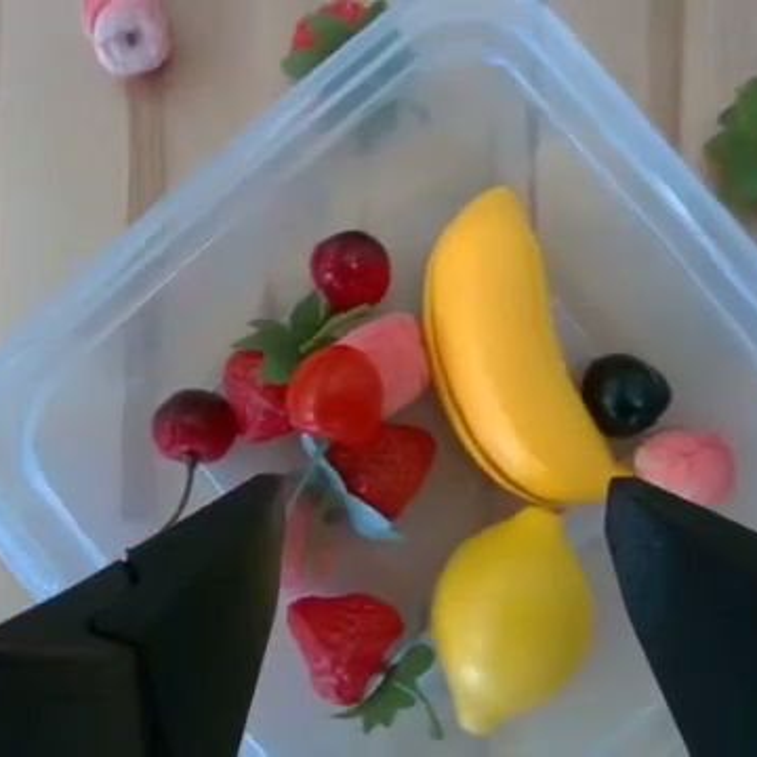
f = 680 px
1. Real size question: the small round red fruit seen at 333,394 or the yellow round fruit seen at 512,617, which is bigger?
the yellow round fruit
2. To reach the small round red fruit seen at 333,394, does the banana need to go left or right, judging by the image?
left
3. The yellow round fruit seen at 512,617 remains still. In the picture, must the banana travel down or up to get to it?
down
